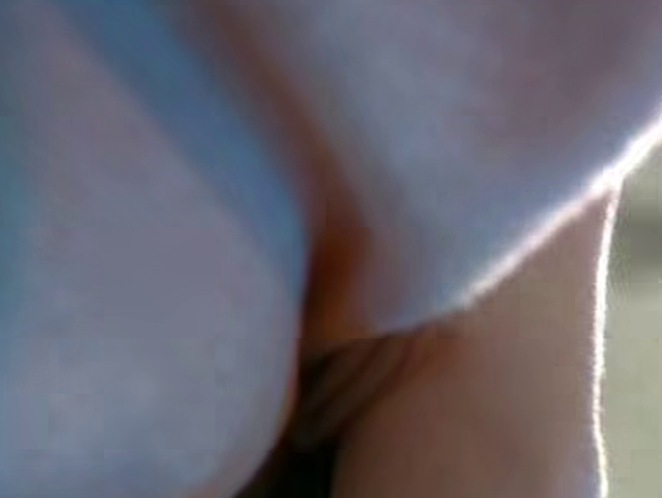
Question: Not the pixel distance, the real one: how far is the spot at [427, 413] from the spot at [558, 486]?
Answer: 15 millimeters

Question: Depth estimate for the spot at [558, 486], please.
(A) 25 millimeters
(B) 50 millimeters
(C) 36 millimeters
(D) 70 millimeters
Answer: D

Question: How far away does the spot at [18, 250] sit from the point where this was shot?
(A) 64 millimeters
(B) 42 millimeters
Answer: A

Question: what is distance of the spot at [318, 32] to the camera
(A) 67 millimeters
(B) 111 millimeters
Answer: A

